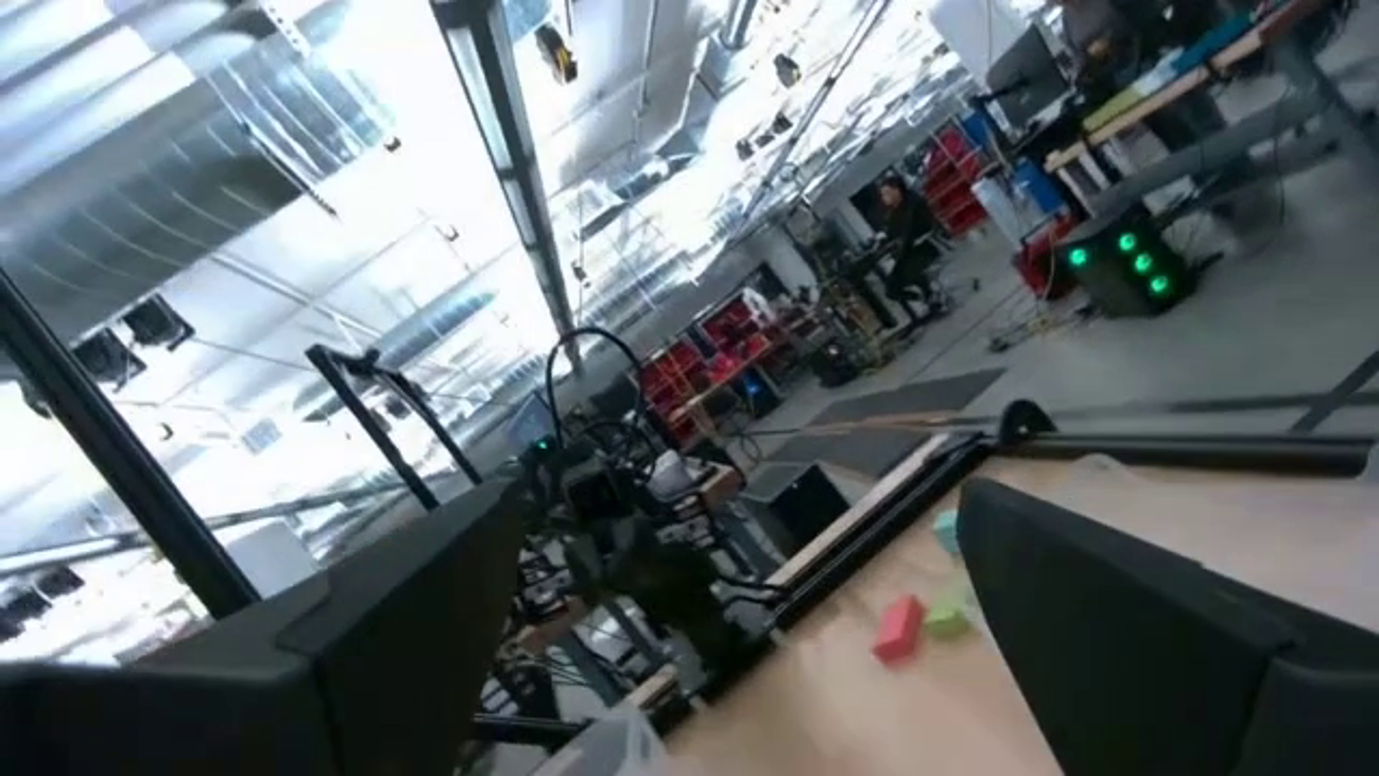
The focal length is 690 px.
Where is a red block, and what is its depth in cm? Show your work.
Position in the image: (897, 634)
Edge pixels: (889, 662), (910, 596)
Size in the image = √((910 − 889)² + (662 − 596)²) = 69 px
Actual size ≈ 5.9 cm
Depth = focal length × actual size / size in the image = 690 × 5.9 / 69 = 59.0 cm
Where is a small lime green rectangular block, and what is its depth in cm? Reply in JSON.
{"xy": [944, 621], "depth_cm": 51.7}
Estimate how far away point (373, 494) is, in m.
4.863
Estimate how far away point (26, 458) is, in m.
3.258
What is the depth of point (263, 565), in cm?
445.2
